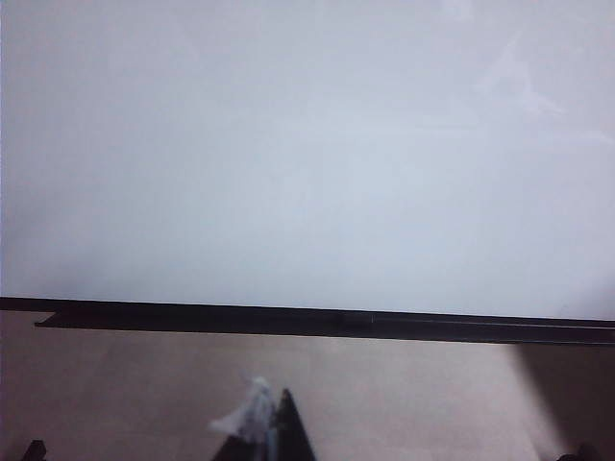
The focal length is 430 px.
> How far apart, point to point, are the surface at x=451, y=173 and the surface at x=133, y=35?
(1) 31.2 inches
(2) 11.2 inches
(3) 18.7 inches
2
